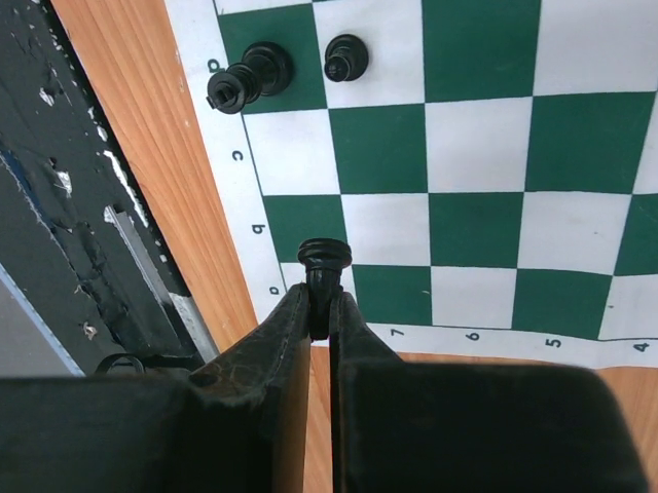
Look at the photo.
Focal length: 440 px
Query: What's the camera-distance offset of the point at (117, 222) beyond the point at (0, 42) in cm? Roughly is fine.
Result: Approximately 4 cm.
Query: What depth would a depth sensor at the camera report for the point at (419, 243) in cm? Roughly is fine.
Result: Approximately 19 cm.
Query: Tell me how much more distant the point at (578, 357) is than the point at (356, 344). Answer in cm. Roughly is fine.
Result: Approximately 11 cm.
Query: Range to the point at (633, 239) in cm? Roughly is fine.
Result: Approximately 17 cm.
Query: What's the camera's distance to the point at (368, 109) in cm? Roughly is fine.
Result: Approximately 17 cm.
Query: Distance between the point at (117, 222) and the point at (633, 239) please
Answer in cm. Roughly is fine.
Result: Approximately 24 cm.
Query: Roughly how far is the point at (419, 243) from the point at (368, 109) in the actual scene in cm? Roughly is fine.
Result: Approximately 6 cm.
